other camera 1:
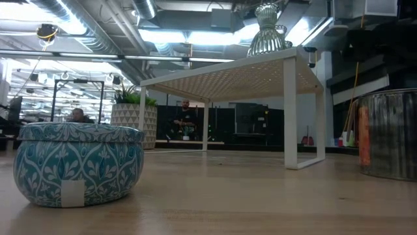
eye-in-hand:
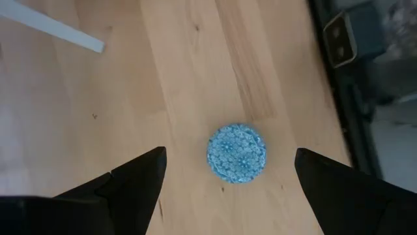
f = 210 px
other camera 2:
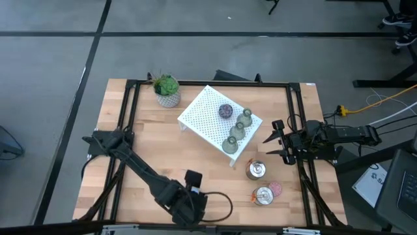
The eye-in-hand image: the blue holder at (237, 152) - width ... 61mm
